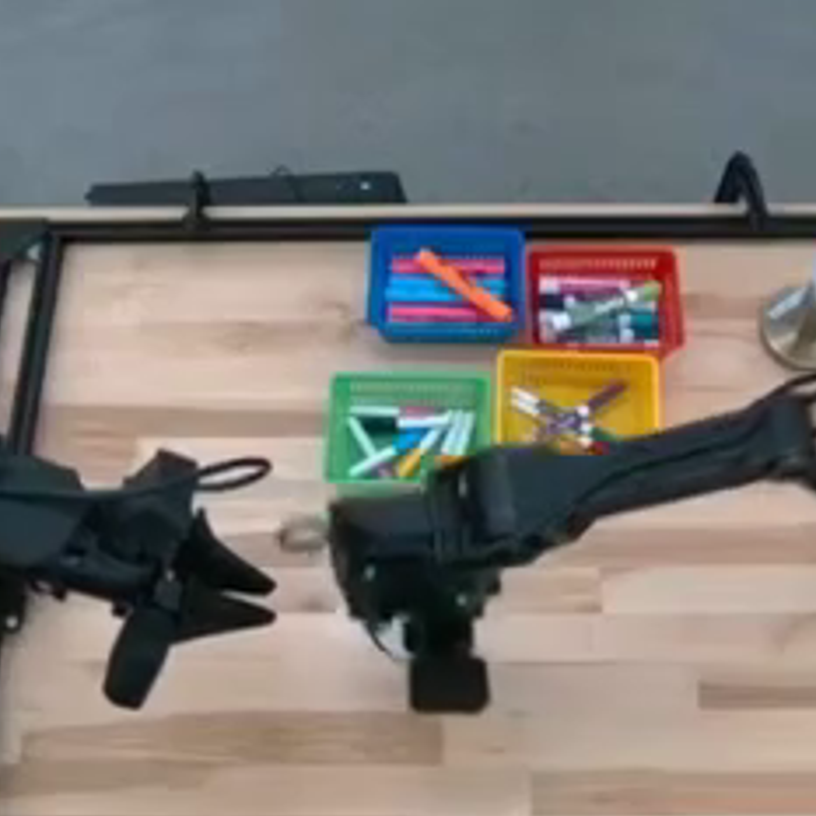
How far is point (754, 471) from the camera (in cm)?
70.2
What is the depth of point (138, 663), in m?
0.667
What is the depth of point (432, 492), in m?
0.787
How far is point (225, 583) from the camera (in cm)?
78.5
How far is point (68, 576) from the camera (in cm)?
71.2
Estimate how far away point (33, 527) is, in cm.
63.3
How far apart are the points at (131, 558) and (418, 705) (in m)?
0.265
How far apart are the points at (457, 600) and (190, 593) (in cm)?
22.1
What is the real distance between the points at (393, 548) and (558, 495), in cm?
12.8
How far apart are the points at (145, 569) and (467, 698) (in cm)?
27.6
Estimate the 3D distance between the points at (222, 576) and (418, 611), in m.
0.161
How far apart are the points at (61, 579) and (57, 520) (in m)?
0.092
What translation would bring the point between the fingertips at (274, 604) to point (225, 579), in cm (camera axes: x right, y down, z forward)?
-3.5, -1.7, 0.3
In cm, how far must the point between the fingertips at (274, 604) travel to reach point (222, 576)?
4.2
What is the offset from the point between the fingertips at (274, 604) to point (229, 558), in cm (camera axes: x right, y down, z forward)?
-3.1, -3.3, -0.6
